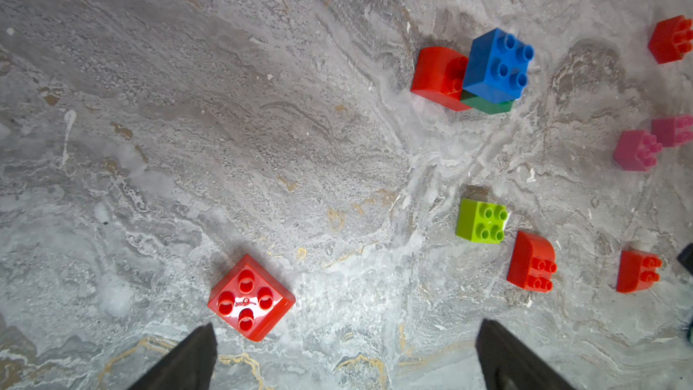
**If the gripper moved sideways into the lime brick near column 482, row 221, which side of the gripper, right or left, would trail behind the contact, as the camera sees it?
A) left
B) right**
A

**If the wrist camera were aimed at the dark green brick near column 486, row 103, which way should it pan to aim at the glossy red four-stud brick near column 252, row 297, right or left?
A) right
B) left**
B

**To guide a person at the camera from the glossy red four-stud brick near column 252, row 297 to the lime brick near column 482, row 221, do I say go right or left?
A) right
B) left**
A

